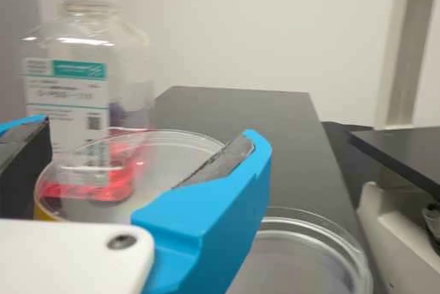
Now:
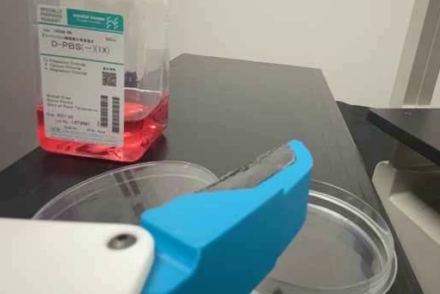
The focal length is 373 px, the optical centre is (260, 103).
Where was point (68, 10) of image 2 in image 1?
[53, 62]
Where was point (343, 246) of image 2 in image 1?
[321, 272]
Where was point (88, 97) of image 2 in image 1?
[74, 142]
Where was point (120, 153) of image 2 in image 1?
[107, 193]
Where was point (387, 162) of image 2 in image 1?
[374, 183]
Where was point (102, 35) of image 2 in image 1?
[85, 83]
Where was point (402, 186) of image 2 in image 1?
[390, 206]
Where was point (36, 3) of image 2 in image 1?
[23, 57]
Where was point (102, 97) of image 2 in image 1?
[87, 141]
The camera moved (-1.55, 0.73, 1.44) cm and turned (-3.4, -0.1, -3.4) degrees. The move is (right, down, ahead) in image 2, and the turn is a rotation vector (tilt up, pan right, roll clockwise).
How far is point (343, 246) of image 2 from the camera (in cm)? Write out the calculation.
In image 1: (321, 272)
Lens distortion: small
Corrected for the turn = (321, 272) rotated by (3.4, 0.1, 3.4) degrees = (311, 249)
Disparity in x = 311 - 343 = -32 px
Pixels from centre = 311 - 260 = 51 px
Depth = (focal length · move right - pixels from centre · move ahead) / disparity = (373 · (-1.55) - 51 · 1.44) / (-32) = (-578.15 - 73.44) / (-32) = -651.59 / (-32) = 20.4 cm
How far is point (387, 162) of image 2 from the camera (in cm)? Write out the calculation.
In image 1: (374, 183)
Lens distortion: small
Corrected for the turn = (374, 183) rotated by (3.4, 0.1, 3.4) degrees = (369, 167)
Disparity in x = 369 - 387 = -18 px
Pixels from centre = 369 - 260 = 109 px
Depth = (focal length · move right - pixels from centre · move ahead) / disparity = (373 · (-1.55) - 109 · 1.44) / (-18) = (-578.15 - 156.96) / (-18) = -735.11 / (-18) = 40.8 cm
